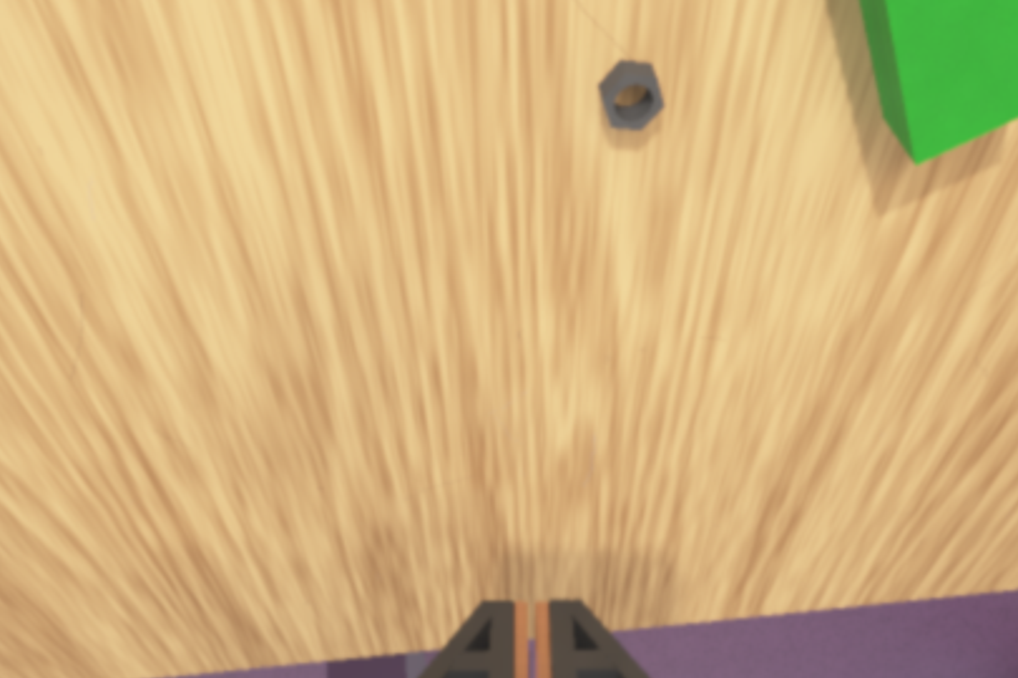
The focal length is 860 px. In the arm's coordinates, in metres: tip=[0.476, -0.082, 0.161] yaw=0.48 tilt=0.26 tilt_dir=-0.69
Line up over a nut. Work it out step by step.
Nut: at (637, 111)
Spot straight below the gripper: (469, 142)
Offset right in the picture ≈ 0.039 m
Offset up in the picture ≈ 0.007 m
Picture right, in the arm's axes = (cos(yaw), sin(yaw)) = (cos(0.48), sin(0.48)) = (0.887, 0.462)
Picture up, in the arm's axes = (-sin(yaw), cos(yaw)) = (-0.462, 0.887)
Move = offset right × picture right + offset up × picture up = 0.039 × (0.887, 0.462) + 0.007 × (-0.462, 0.887) = (0.031, 0.024) m
Target = tip + move = (0.476, -0.082) + (0.031, 0.024) = (0.507, -0.058) m
Distance to move = √(0.031² + 0.024²) = 0.039 m
Already lined up (within 0.02 m)? 0.039 ≥ 0.02, so no
